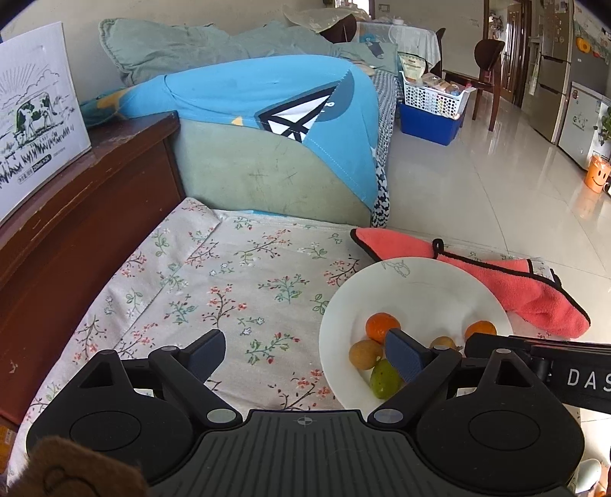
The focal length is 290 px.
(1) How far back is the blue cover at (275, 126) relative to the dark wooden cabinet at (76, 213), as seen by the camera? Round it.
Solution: Roughly 10 cm.
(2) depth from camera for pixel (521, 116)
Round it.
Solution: Roughly 248 cm.
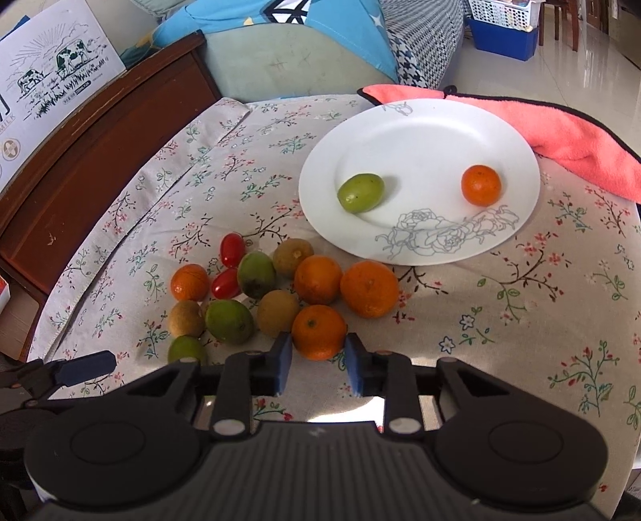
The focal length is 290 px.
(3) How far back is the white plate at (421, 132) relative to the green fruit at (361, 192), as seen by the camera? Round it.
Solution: Roughly 4 cm.
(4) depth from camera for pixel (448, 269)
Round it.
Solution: Roughly 17 cm.
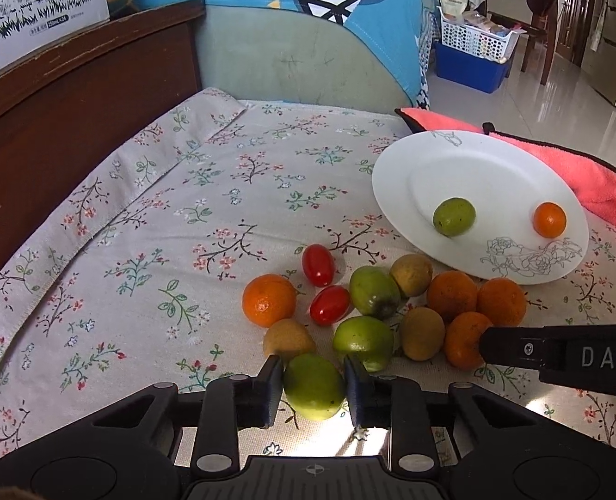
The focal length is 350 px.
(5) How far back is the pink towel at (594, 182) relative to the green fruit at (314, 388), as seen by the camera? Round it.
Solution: Roughly 14 cm.
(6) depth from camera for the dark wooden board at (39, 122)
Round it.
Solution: Roughly 22 cm.
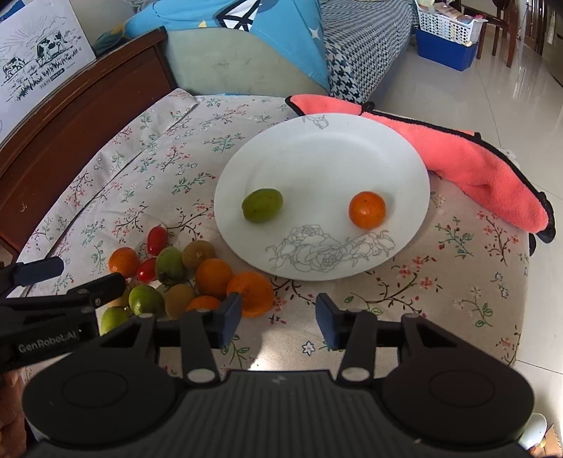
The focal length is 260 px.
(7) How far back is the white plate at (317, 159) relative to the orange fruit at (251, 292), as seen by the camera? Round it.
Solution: Roughly 9 cm.
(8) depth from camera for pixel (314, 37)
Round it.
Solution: Roughly 30 cm.
